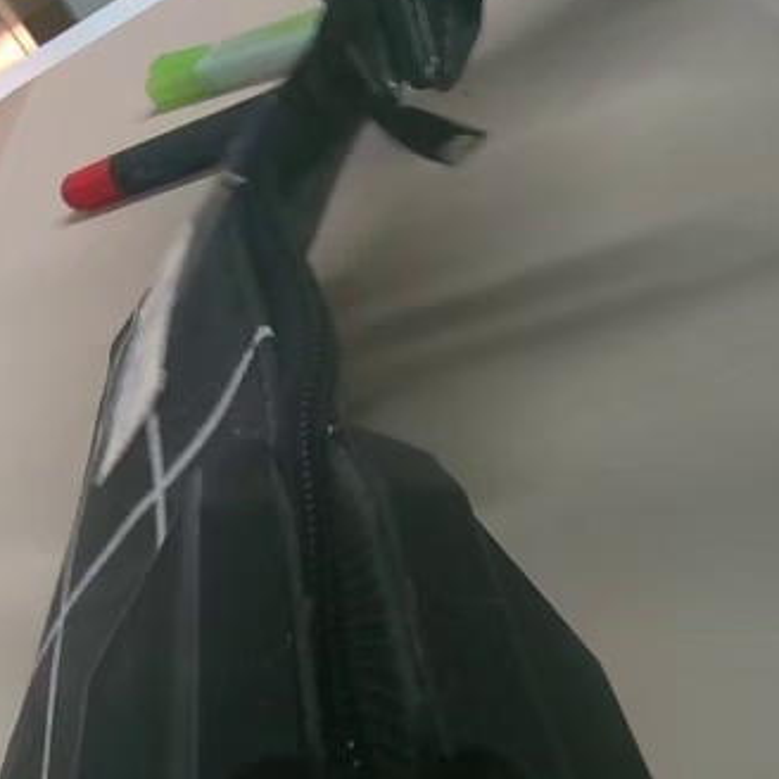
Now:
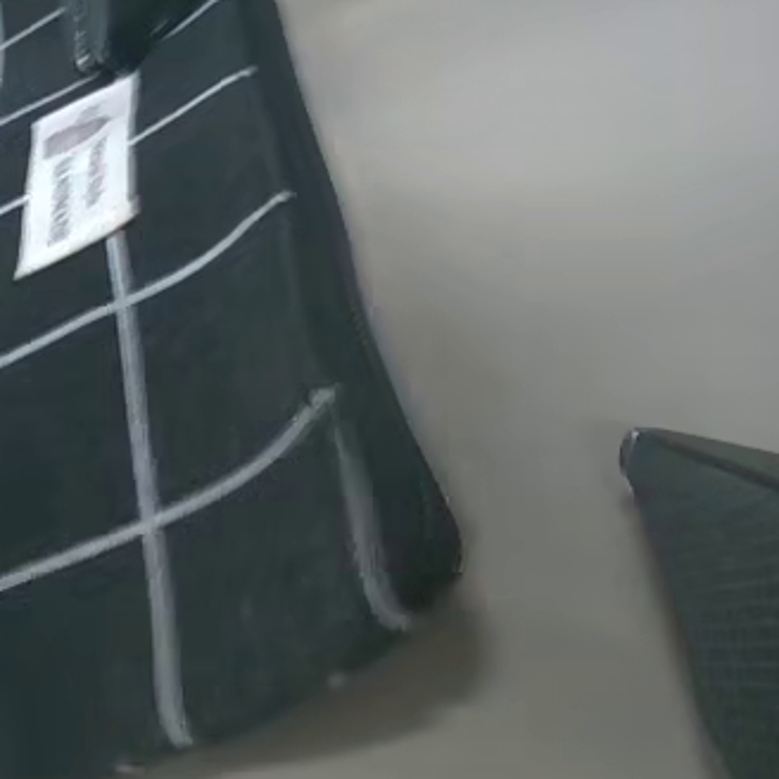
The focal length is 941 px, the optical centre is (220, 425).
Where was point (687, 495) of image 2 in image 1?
on the gripper
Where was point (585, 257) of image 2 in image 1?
out of view
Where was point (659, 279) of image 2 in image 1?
out of view
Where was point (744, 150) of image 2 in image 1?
out of view
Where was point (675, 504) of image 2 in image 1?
on the gripper
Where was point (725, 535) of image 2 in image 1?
on the gripper
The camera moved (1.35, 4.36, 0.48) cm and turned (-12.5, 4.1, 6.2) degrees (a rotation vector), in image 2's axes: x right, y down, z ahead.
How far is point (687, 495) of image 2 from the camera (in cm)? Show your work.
Match in image 1: it moves with the camera, so can't triangulate
Depth by eye ≈ 8.7 cm
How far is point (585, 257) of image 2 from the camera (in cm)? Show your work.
Match in image 1: out of view, so can't triangulate
Depth by eye ≈ 12.6 cm
